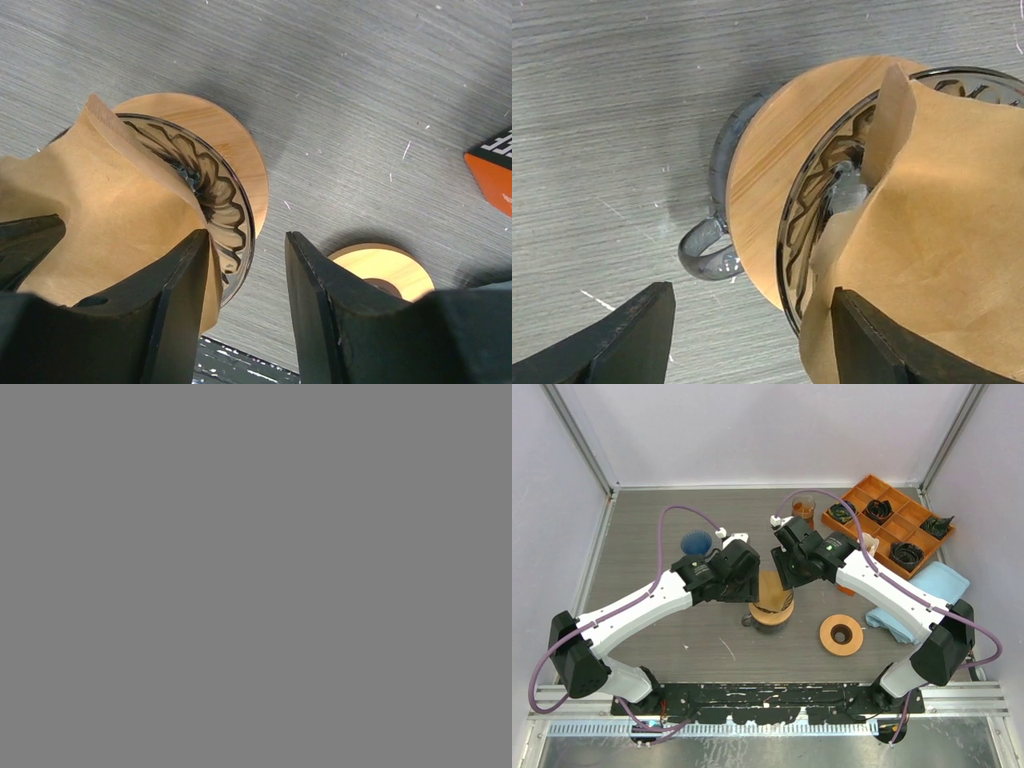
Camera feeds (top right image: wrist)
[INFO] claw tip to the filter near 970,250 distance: 7.2 cm.
